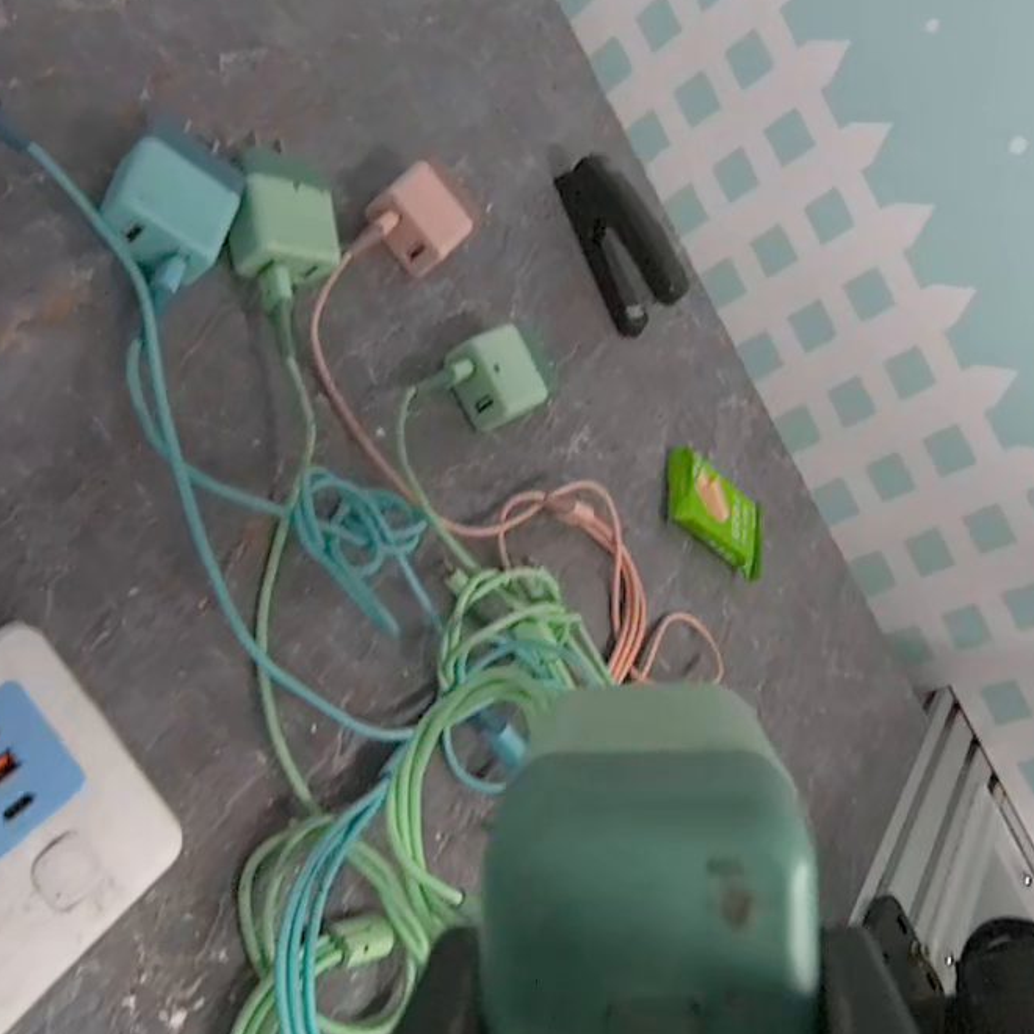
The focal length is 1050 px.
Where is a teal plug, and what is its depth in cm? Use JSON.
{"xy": [177, 196], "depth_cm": 39.4}
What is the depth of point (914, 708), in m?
0.749
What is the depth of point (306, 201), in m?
0.444
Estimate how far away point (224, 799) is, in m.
0.344
